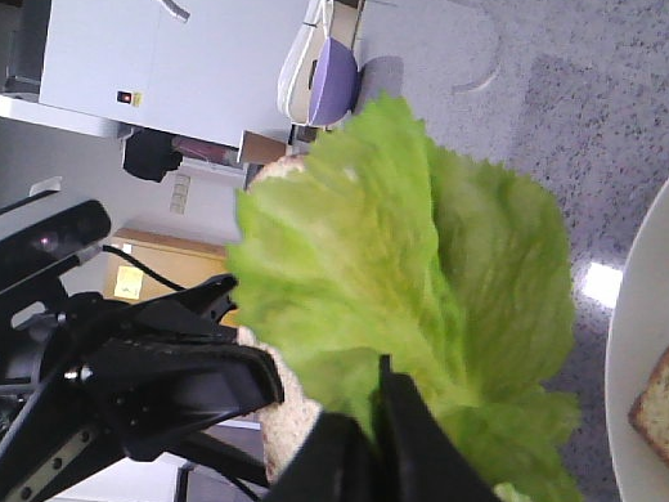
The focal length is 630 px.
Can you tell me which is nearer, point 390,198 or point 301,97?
point 390,198

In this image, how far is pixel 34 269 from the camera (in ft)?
0.961

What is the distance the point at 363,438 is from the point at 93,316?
0.230 metres

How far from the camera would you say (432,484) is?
0.077 meters

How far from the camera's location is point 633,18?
0.311m

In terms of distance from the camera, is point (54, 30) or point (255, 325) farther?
point (54, 30)

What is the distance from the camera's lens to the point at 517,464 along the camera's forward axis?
140 mm

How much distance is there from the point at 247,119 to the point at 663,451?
145.4 centimetres

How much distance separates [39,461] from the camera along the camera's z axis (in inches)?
9.87

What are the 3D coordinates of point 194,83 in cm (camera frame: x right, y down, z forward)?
(-32.9, -39.7, 152.1)

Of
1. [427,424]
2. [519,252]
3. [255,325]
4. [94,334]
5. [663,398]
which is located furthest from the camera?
[94,334]

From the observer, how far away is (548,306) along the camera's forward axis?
0.521ft

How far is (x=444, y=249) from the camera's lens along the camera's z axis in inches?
5.92

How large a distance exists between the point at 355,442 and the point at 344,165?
0.069 metres

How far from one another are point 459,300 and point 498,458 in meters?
0.036

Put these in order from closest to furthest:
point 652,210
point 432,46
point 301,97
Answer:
point 652,210 < point 432,46 < point 301,97

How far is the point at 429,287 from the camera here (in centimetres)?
14.1

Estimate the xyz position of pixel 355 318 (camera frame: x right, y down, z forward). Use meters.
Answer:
(0.004, 0.014, 0.131)

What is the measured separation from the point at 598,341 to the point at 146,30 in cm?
138.7

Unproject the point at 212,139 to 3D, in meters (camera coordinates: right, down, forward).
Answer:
(-0.307, -0.282, 1.623)

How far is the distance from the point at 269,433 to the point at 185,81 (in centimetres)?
138.5

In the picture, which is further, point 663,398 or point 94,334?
point 94,334

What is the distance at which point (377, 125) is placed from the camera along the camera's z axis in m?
0.148
